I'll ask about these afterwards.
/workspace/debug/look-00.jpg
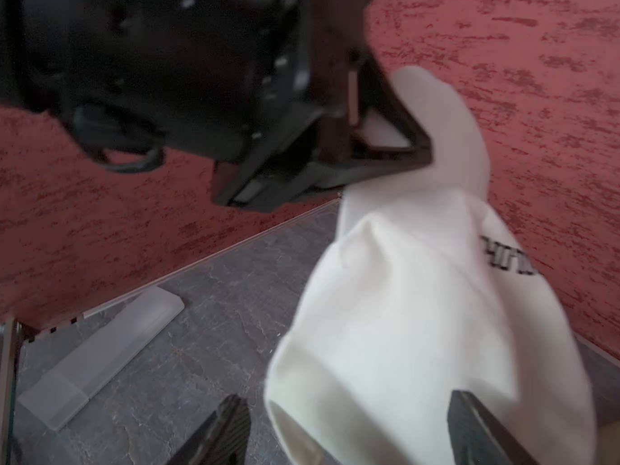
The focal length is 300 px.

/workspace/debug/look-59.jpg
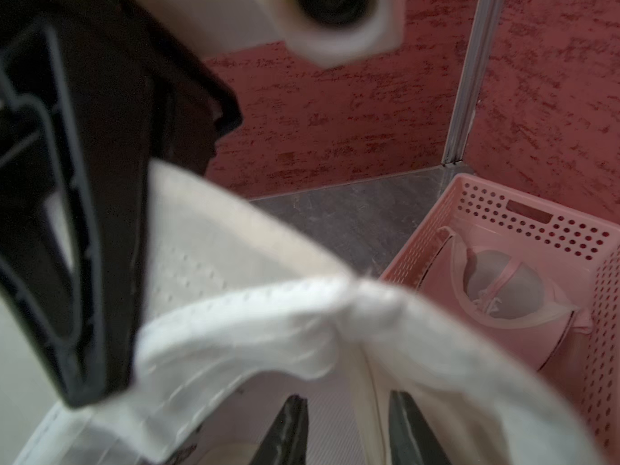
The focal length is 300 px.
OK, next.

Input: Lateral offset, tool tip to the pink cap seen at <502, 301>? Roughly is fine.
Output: 0.22 meters right.
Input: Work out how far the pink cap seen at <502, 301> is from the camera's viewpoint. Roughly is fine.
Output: ~0.44 meters.
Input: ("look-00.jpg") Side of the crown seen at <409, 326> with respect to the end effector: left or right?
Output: Right.
